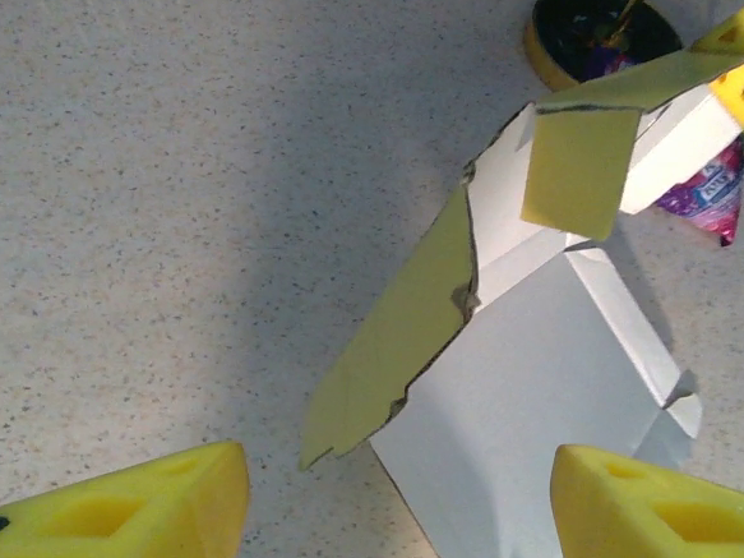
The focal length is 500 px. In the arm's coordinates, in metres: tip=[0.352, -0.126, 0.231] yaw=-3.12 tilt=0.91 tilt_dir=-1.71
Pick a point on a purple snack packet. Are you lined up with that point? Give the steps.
Purple snack packet: at (711, 194)
Where the gripper would land if lowered vertically: (327, 500)
Gap right in the picture ≈ 0.292 m
Gap up in the picture ≈ 0.227 m
Picture right, in the arm's axes = (cos(yaw), sin(yaw)) = (cos(-3.12), sin(-3.12)) = (-1.000, -0.022)
Picture up, in the arm's axes = (-sin(yaw), cos(yaw)) = (0.022, -1.000)
Move = gap right × picture right + gap up × picture up = 0.292 × (-1.000, -0.022) + 0.227 × (0.022, -1.000) = (-0.287, -0.233) m
Target = tip + move = (0.352, -0.126) + (-0.287, -0.233) = (0.065, -0.359) m
Distance to move = √((-0.287)² + (-0.233)²) = 0.370 m
Lined up (within 0.02 m)? 0.370 ≥ 0.02, so no
